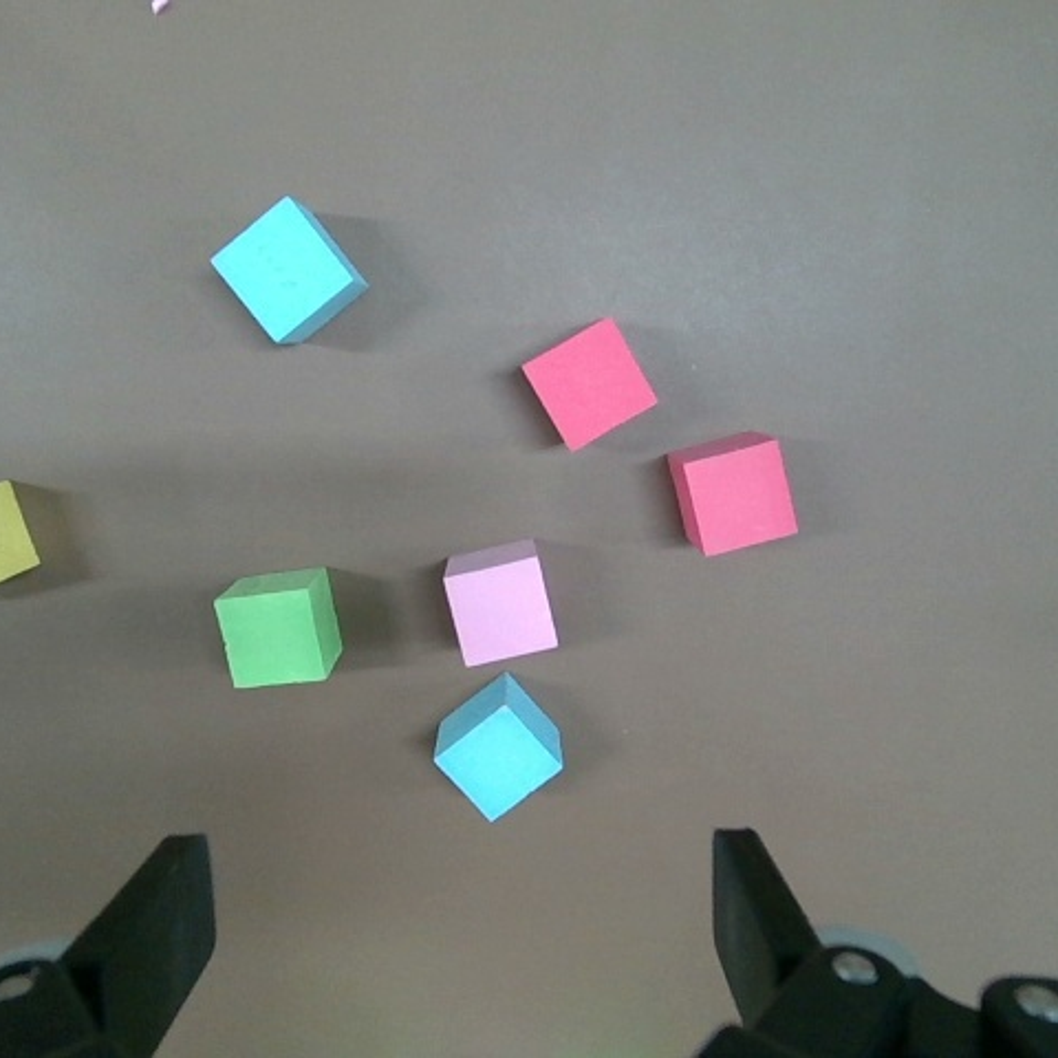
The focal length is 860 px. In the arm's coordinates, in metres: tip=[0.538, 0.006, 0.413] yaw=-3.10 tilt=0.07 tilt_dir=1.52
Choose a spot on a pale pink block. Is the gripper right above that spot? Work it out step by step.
Pale pink block: pixel (499, 600)
Going straight down, the gripper lands at: (502, 503)
Gap right in the picture ≈ -0.002 m
Gap up in the picture ≈ -0.050 m
Picture right, in the arm's axes = (cos(yaw), sin(yaw)) = (cos(-3.10), sin(-3.10)) = (-0.999, -0.042)
Picture up, in the arm's axes = (-sin(yaw), cos(yaw)) = (0.042, -0.999)
Move = gap right × picture right + gap up × picture up = -0.002 × (-0.999, -0.042) + (-0.050) × (0.042, -0.999) = (0.000, 0.050) m
Target = tip + move = (0.538, 0.006) + (0.000, 0.050) = (0.538, 0.056) m
Distance to move = √(0.000² + 0.050²) = 0.050 m
Lined up (within 0.02 m)? 0.050 ≥ 0.02, so no
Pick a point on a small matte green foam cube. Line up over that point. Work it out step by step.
Small matte green foam cube: pixel (278, 618)
Going straight down, the gripper lands at: (502, 503)
Gap right in the picture ≈ -0.139 m
Gap up in the picture ≈ -0.059 m
Picture right, in the arm's axes = (cos(yaw), sin(yaw)) = (cos(-3.10), sin(-3.10)) = (-0.999, -0.042)
Picture up, in the arm's axes = (-sin(yaw), cos(yaw)) = (0.042, -0.999)
Move = gap right × picture right + gap up × picture up = -0.139 × (-0.999, -0.042) + (-0.059) × (0.042, -0.999) = (0.136, 0.065) m
Target = tip + move = (0.538, 0.006) + (0.136, 0.065) = (0.674, 0.071) m
Distance to move = √(0.136² + 0.065²) = 0.151 m
Already lined up (within 0.02 m)? 0.151 ≥ 0.02, so no
